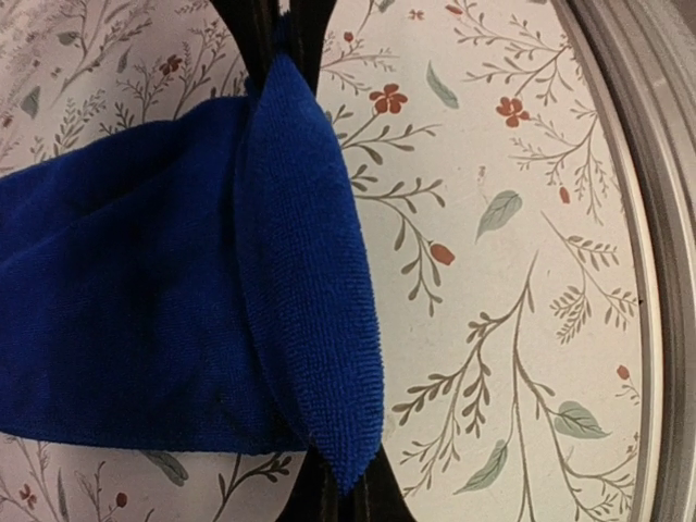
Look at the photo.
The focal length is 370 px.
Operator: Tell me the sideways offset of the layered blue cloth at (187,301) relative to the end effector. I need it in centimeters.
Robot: left: 6.0
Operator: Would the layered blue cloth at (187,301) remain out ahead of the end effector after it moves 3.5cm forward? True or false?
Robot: True
